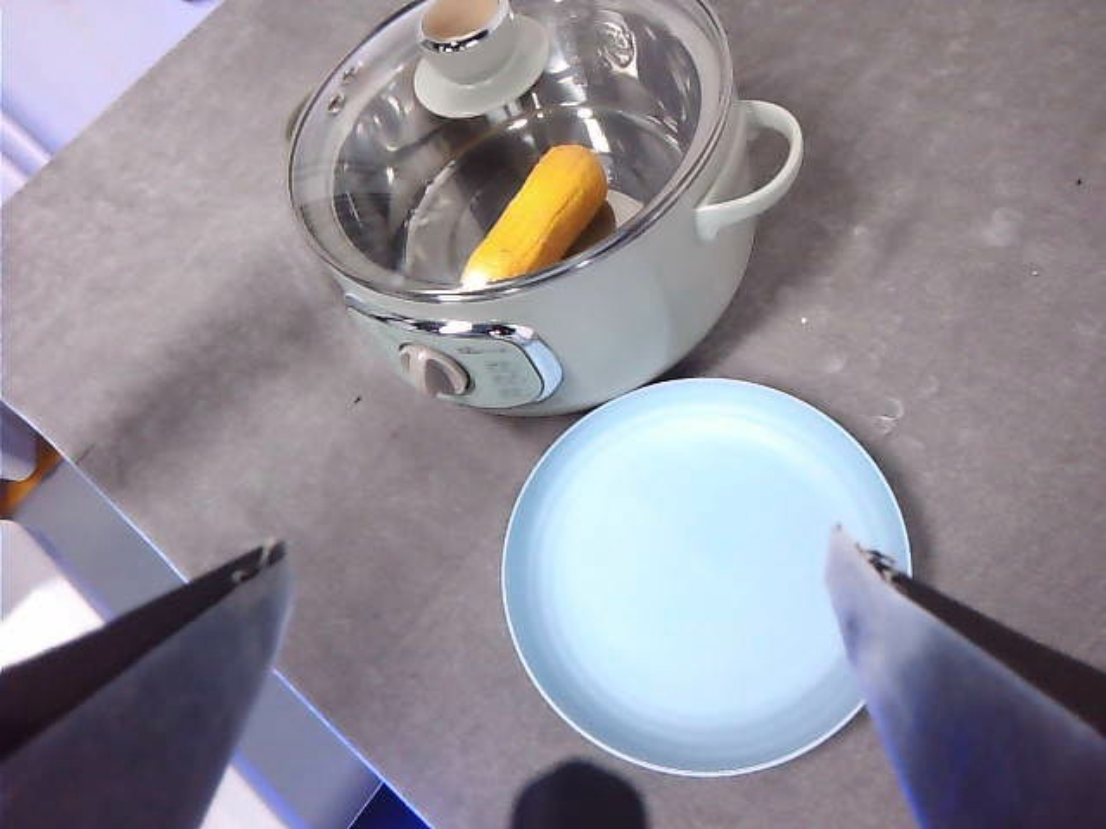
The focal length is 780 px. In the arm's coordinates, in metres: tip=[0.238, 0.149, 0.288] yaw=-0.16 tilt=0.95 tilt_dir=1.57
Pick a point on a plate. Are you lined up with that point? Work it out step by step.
Plate: at (719, 629)
Going straight down, the gripper lands at: (689, 777)
Error right in the image ≈ 0.021 m
Error up in the image ≈ 0.065 m
Image right, in the arm's axes = (cos(yaw), sin(yaw)) = (cos(-0.16), sin(-0.16)) = (0.987, -0.159)
Image up, in the arm's axes = (-sin(yaw), cos(yaw)) = (0.159, 0.987)
Move = error right × image right + error up × image up = 0.021 × (0.987, -0.159) + 0.065 × (0.159, 0.987) = (0.031, 0.061) m
Goal = tip + move = (0.238, 0.149) + (0.031, 0.061) = (0.269, 0.210) m
Length of the move = √(0.031² + 0.061²) = 0.068 m
Lined up (within 0.02 m)? 0.068 ≥ 0.02, so no
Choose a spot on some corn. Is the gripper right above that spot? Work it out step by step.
Corn: at (562, 194)
Going straight down, the gripper lands at: (689, 777)
Error right in the image ≈ -0.042 m
Error up in the image ≈ 0.289 m
Image right, in the arm's axes = (cos(yaw), sin(yaw)) = (cos(-0.16), sin(-0.16)) = (0.987, -0.159)
Image up, in the arm's axes = (-sin(yaw), cos(yaw)) = (0.159, 0.987)
Move = error right × image right + error up × image up = -0.042 × (0.987, -0.159) + 0.289 × (0.159, 0.987) = (0.004, 0.292) m
Goal = tip + move = (0.238, 0.149) + (0.004, 0.292) = (0.242, 0.441) m
Length of the move = √(0.004² + 0.292²) = 0.292 m
Lined up (within 0.02 m)? 0.292 ≥ 0.02, so no
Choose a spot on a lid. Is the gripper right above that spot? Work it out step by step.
Lid: at (398, 185)
Going straight down, the gripper lands at: (689, 777)
Error right in the image ≈ -0.148 m
Error up in the image ≈ 0.328 m
Image right, in the arm's axes = (cos(yaw), sin(yaw)) = (cos(-0.16), sin(-0.16)) = (0.987, -0.159)
Image up, in the arm's axes = (-sin(yaw), cos(yaw)) = (0.159, 0.987)
Move = error right × image right + error up × image up = -0.148 × (0.987, -0.159) + 0.328 × (0.159, 0.987) = (-0.094, 0.347) m
Goal = tip + move = (0.238, 0.149) + (-0.094, 0.347) = (0.144, 0.496) m
Length of the move = √((-0.094)² + 0.347²) = 0.360 m
Lined up (within 0.02 m)? 0.360 ≥ 0.02, so no
